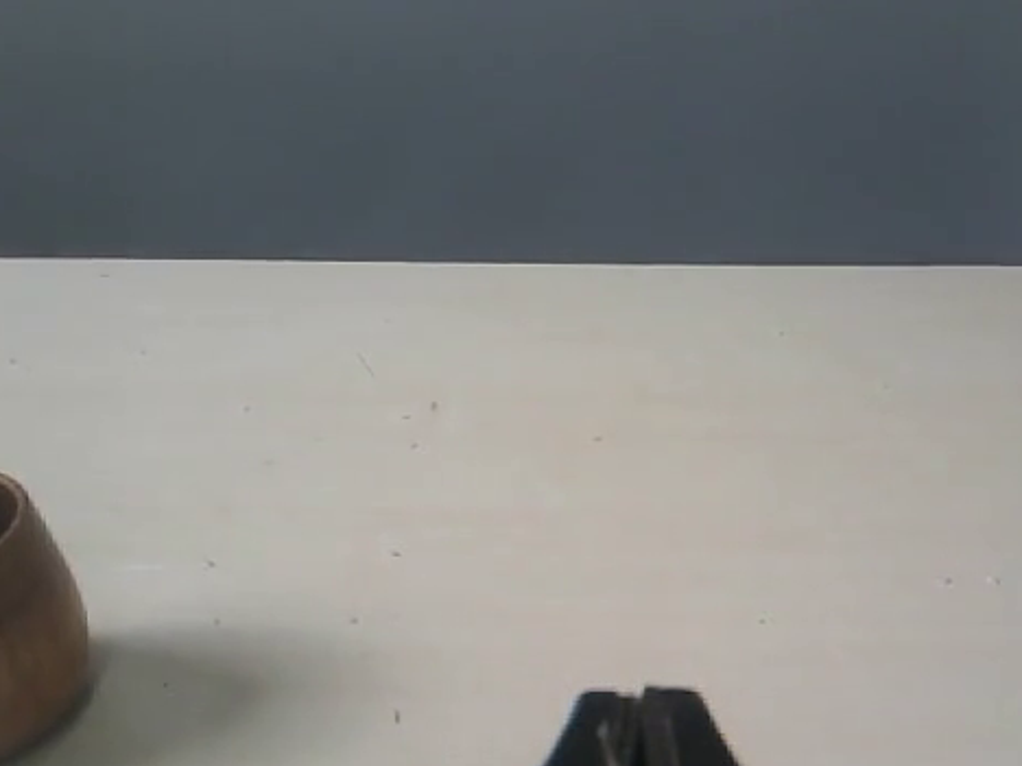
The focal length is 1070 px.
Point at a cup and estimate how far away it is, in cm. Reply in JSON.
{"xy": [7, 623], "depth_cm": 30.7}
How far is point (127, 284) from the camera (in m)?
0.61
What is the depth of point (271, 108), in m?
0.82
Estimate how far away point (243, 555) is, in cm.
41.7
